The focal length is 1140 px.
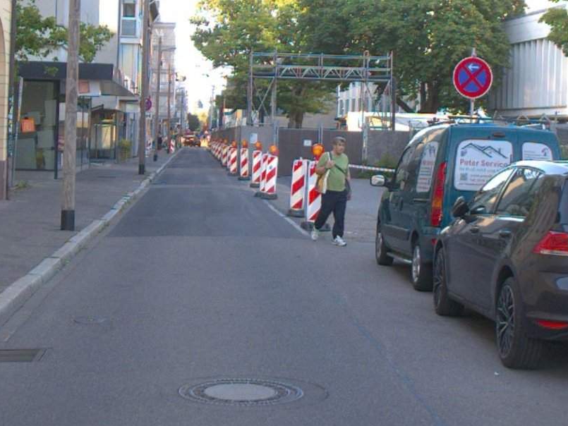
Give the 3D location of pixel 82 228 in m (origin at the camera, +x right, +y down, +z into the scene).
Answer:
(-3.34, 0.24, 18.70)

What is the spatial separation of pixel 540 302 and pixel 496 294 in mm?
1269

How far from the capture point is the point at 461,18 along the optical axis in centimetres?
6962

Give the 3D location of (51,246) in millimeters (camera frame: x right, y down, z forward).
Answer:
(-3132, 435, 15299)

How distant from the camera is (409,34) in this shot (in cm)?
6971

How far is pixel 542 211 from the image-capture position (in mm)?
8168

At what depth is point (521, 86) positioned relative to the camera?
73.1 metres

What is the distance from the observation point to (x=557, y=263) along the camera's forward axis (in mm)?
7817

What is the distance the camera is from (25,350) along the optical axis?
851cm

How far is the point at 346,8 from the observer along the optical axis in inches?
2808

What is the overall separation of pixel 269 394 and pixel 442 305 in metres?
4.74

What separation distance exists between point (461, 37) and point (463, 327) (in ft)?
198

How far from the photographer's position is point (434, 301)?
1172 centimetres

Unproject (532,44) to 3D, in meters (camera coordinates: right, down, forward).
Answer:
(15.43, -10.04, 71.36)

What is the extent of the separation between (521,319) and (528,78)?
66.4 metres

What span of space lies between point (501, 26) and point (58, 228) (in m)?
60.9

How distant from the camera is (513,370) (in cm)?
798
